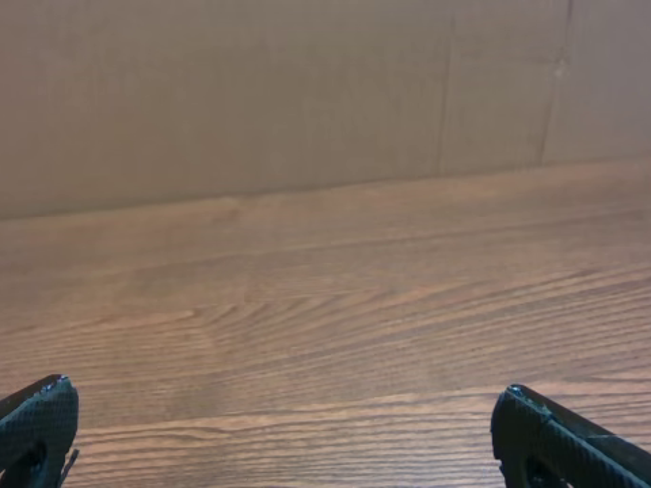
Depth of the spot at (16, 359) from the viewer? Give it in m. 0.344 meters
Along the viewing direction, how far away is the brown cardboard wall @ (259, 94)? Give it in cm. 55.1 centimeters
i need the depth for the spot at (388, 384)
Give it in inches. 12.3 inches
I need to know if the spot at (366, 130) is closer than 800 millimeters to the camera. yes
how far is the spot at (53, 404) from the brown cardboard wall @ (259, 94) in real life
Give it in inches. 20.4 inches
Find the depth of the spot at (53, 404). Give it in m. 0.082 meters
